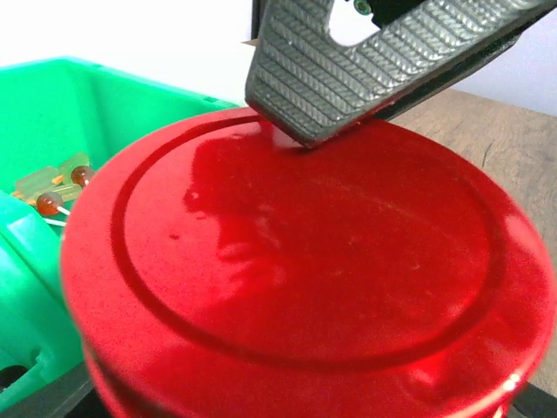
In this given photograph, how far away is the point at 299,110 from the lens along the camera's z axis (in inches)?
2.15

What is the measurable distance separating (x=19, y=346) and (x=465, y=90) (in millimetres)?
625

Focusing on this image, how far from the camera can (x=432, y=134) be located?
1.230 ft

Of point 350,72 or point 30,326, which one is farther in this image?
point 30,326

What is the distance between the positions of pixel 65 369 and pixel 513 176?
1.196 feet

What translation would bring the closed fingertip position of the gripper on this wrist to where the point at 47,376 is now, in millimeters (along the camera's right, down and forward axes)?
(-68, 12, 1)

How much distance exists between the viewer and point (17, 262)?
97mm

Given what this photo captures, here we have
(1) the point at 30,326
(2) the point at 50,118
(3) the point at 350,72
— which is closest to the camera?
(3) the point at 350,72

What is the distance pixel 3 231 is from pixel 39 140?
159 millimetres

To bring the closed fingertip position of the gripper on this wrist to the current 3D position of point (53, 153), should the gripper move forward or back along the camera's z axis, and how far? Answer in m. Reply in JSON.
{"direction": "forward", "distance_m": 0.139}

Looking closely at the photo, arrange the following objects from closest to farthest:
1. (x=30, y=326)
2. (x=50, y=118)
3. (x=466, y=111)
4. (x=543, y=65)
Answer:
(x=30, y=326) < (x=50, y=118) < (x=466, y=111) < (x=543, y=65)

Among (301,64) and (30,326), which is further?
(30,326)

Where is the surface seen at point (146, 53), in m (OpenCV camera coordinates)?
(-0.206, -0.240, 0.513)

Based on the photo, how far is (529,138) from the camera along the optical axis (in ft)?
1.294

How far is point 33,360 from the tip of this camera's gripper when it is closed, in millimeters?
86

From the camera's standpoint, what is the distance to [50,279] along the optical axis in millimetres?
102

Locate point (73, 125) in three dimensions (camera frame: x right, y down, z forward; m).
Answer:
(-0.147, -0.061, 0.238)

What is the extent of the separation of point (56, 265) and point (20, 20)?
411 mm

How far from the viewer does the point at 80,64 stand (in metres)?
0.215

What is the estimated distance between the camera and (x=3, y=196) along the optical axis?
0.104 m

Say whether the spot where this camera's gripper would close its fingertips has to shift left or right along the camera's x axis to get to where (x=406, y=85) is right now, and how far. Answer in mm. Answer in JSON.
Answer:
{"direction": "right", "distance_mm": 19}

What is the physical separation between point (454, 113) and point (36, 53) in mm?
514

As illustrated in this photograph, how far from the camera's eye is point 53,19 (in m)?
0.395

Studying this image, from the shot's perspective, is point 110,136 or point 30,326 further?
point 110,136

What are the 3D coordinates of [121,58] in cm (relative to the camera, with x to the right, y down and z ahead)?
(-23.0, -21.9, 48.3)

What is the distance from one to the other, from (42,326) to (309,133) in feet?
0.316

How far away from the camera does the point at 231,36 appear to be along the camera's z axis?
2.130ft
